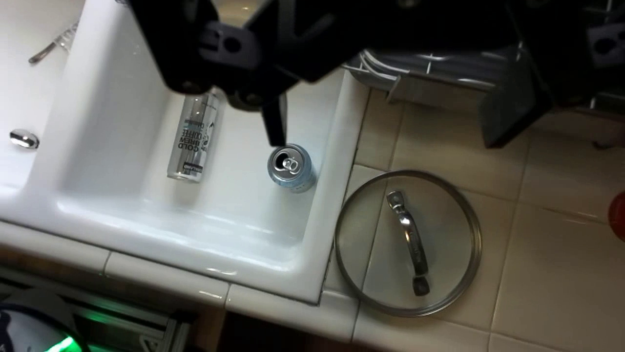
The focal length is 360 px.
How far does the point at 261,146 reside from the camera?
392 mm

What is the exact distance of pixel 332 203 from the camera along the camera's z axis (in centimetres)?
34.0

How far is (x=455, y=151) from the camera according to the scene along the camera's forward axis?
0.348 metres

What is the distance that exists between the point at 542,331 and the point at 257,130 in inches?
13.67

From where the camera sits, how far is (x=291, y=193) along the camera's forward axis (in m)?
0.389

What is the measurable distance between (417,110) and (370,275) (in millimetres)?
166

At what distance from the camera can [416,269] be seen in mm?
335

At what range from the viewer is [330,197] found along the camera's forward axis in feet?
1.119

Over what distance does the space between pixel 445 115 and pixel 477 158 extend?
52 mm

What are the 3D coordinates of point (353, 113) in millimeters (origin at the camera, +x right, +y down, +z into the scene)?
(37, -62, 342)

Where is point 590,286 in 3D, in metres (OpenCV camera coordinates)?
(0.263, 0.104, 0.343)

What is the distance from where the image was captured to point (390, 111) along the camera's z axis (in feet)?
1.142

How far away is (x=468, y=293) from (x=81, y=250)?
1.193ft

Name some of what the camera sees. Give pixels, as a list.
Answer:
- silver can [191, 140]

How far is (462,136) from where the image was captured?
0.347 m
